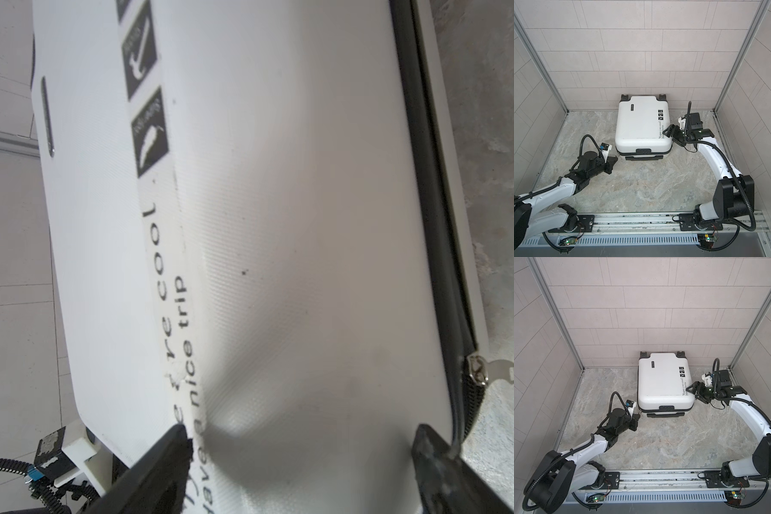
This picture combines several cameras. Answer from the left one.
The estimated depth of the printed words located at (169,275) from the camera is 9 centimeters.
Lining up the fingers on the printed words located at (169,275) means moving them 4 centimeters left and 5 centimeters up.
